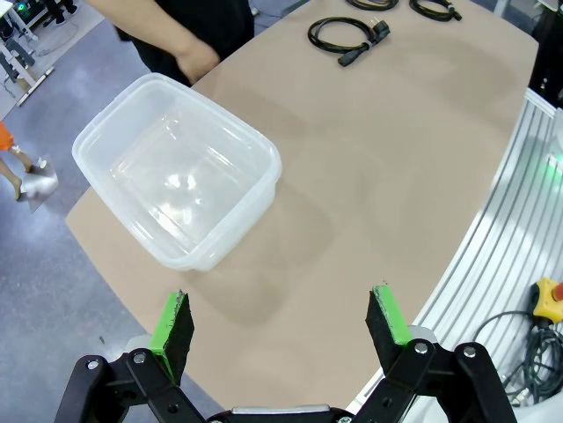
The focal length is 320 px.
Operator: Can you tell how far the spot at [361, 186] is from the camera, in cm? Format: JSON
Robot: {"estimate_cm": 50.1}
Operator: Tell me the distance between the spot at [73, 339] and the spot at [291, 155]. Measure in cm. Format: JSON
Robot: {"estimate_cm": 154.3}
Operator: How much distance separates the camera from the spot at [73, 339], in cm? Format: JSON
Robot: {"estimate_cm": 132.8}
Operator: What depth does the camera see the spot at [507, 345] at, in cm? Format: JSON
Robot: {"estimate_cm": 49.9}
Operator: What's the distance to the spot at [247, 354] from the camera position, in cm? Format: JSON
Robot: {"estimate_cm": 42.0}
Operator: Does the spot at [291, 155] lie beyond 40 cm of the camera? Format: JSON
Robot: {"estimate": true}
